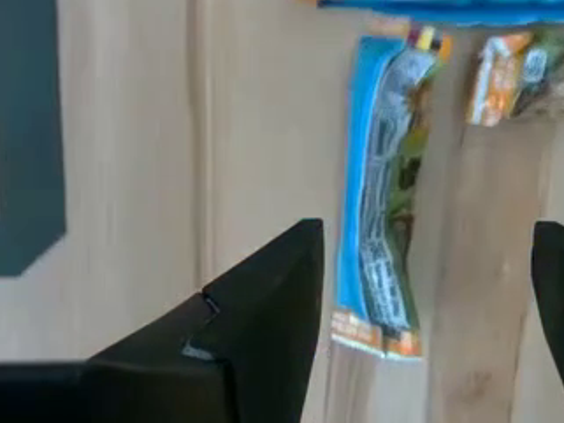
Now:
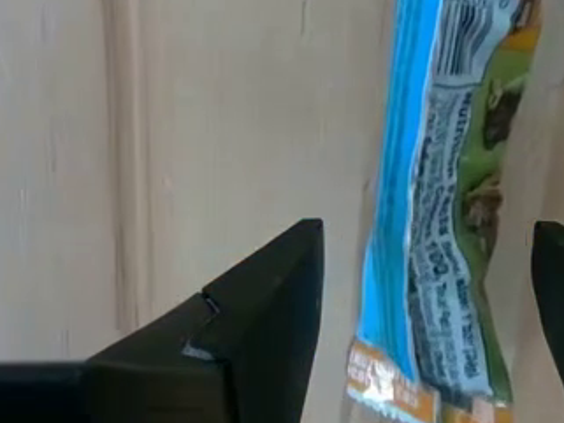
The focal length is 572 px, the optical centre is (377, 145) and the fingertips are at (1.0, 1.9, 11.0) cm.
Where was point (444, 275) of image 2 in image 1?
[378, 259]
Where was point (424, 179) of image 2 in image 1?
[365, 207]
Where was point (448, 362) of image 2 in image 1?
[384, 308]
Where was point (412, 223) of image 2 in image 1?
[359, 231]
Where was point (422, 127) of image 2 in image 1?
[363, 180]
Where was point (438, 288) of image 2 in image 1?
[375, 266]
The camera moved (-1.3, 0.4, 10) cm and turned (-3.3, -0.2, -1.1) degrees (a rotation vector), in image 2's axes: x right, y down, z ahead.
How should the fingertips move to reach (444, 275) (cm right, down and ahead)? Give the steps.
In image 1: (378, 259)
Lens distortion: small
Without the rotation = (378, 259) rotated by (3.3, 0.2, 1.1) degrees = (378, 225)
Disparity in x = 378 - 444 = -66 px
Pixels from centre = 378 - 377 = 1 px
Depth = (focal length * move right - pixels from centre * move ahead) / disparity = (572 * (-1.3) - 1 * 10) / (-66) = (-743.6 - 10) / (-66) = -753.6 / (-66) = 11.4 cm
Right of the camera = (x - centre x) * depth / focal length = (444 - 377) * 11.4 / 572 = 1.3 cm
Down from the camera = (y - centre y) * depth / focal length = (275 - 145) * 11.4 / 572 = 2.6 cm
From the fingertips = (right, down, depth) - fingertips = (1.3, 2.6, 11.4) - (1.0, 1.9, 11.0) = (0.3, 0.7, 0.4) cm
Between the fingers? yes
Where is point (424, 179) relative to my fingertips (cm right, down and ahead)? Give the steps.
In image 1: (365, 207)
Lens distortion: small
Without the rotation = (365, 207) rotated by (3.3, 0.2, 1.1) degrees = (366, 174)
Disparity in x = 366 - 424 = -58 px
Pixels from centre = 366 - 377 = -11 px
Depth = (focal length * move right - pixels from centre * move ahead) / disparity = (572 * (-1.3) - (-11) * 10) / (-58) = (-743.6 - (-110)) / (-58) = -633.6 / (-58) = 10.9 cm
Right of the camera = (x - centre x) * depth / focal length = (424 - 377) * 10.9 / 572 = 0.9 cm
Down from the camera = (y - centre y) * depth / focal length = (179 - 145) * 10.9 / 572 = 0.6 cm
From the fingertips = (right, down, depth) - fingertips = (0.9, 0.6, 10.9) - (1.0, 1.9, 11.0) = (-0.1, -1.3, -0.1) cm
Between the fingers? maybe
